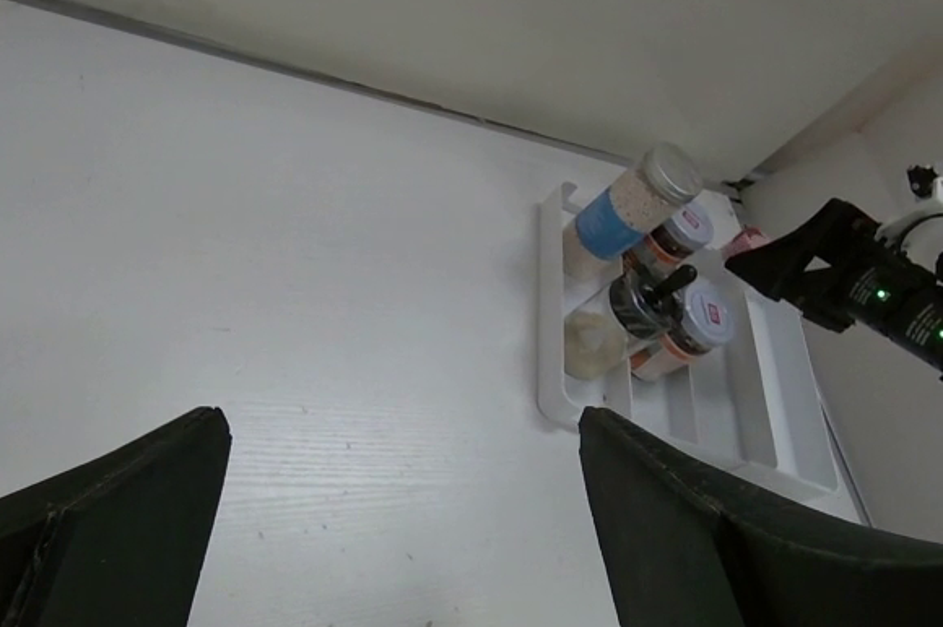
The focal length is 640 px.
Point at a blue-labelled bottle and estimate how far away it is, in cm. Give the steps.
Location: (659, 185)
Opposite edges: (565, 259), (691, 159)
Span in the image = sqrt((691 - 565)**2 + (259 - 159)**2) = 161 px
Actual span ~ 14.4 cm
Distance from the camera = focal length * actual span / span in the image = 640 * 14.4 / 161 = 57.2 cm
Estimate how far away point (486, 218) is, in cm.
63.4
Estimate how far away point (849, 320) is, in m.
0.575
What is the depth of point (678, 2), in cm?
62.3
